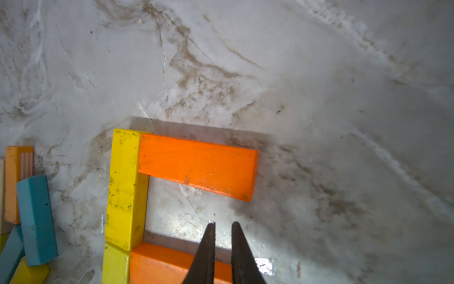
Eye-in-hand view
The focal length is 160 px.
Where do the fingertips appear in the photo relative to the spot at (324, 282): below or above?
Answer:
In the photo, the fingertips are above the spot at (324, 282).
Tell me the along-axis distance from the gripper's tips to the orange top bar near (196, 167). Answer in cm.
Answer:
2.4 centimeters more.
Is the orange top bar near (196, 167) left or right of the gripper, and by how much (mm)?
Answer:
My estimate is 19 millimeters left.
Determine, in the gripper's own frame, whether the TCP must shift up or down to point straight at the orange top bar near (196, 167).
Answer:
The gripper should go up.
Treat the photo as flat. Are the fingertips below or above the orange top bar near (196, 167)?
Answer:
The fingertips appear below the orange top bar near (196, 167) in the photo.
